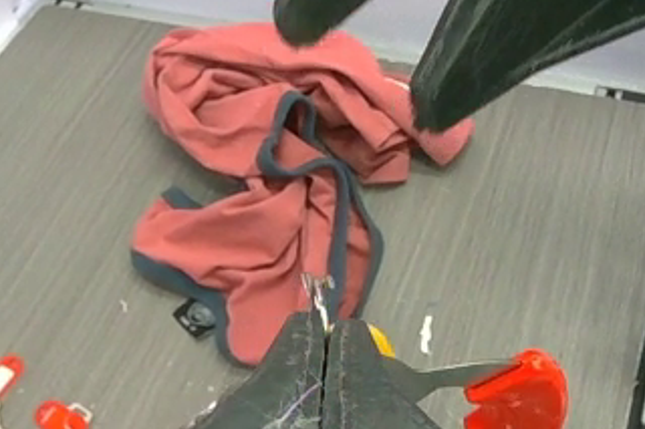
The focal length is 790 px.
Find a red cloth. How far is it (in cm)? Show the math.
Pixel: (220, 87)
Endpoints: (183, 291), (348, 37)
Span in the image = √((348 − 183)² + (291 − 37)²) = 303 px
Real span ≈ 26.0 cm
Depth = focal length × real span / span in the image = 790 × 26.0 / 303 = 67.8 cm
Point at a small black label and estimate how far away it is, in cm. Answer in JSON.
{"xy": [194, 315], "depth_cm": 62.7}
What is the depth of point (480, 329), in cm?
59.0
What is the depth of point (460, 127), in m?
0.668
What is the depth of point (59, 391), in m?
0.606
